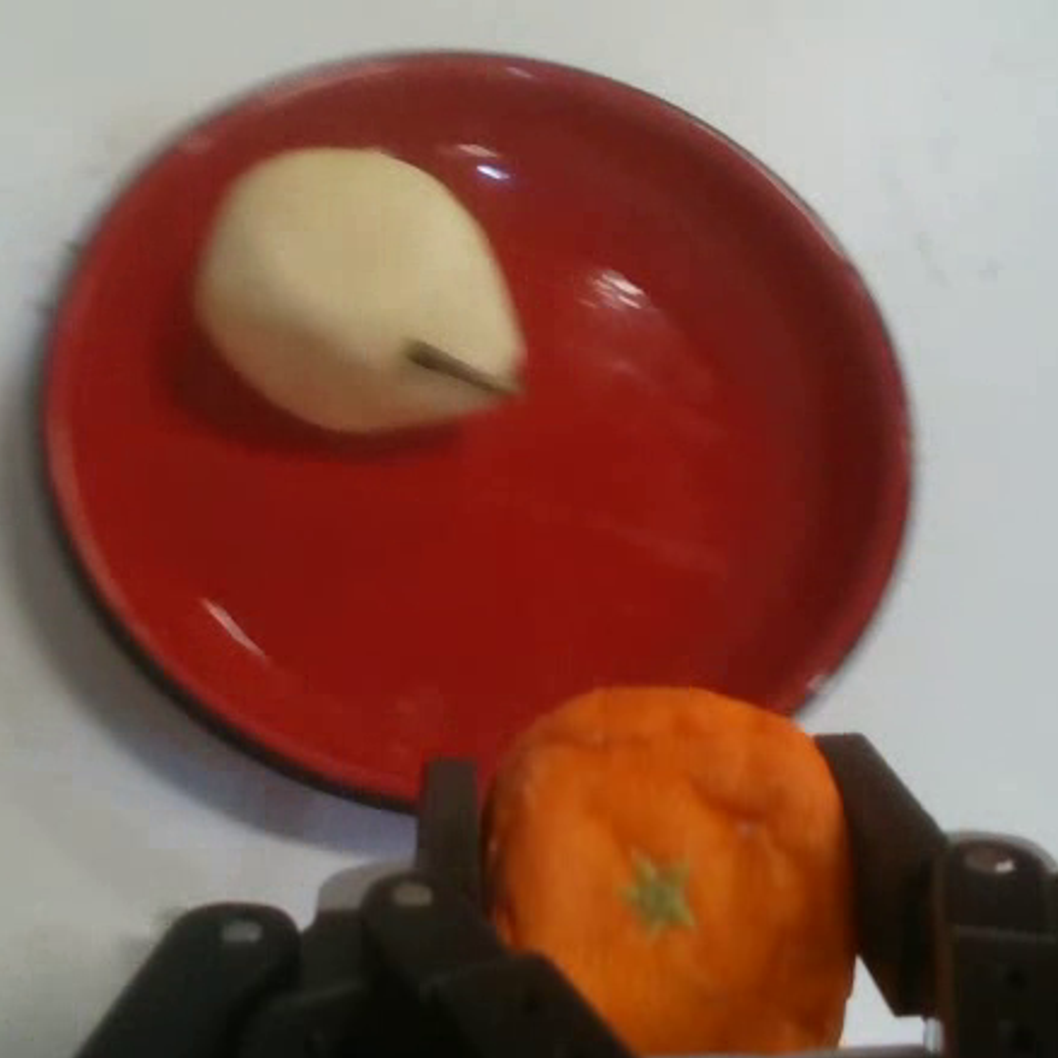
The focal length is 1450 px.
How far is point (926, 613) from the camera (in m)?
0.43
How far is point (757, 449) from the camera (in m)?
0.44
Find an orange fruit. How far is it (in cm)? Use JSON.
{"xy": [668, 868], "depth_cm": 15.7}
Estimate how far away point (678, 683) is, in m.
0.41
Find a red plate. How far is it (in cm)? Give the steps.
Pixel: (668, 533)
Edge pixels: (58, 514), (876, 309)
Size in pixels = √((876 − 58)² + (514 − 309)²) = 843 px
Physical size ≈ 24.1 cm
Depth = focal length × physical size / size in pixels = 1450 × 24.1 / 843 = 41.5 cm
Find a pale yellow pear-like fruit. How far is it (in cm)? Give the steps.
Pixel: (348, 287)
Edge pixels: (199, 317), (497, 263)
Size in pixels = √((497 − 199)² + (317 − 263)²) = 303 px
Physical size ≈ 8.3 cm
Depth = focal length × physical size / size in pixels = 1450 × 8.3 / 303 = 39.7 cm
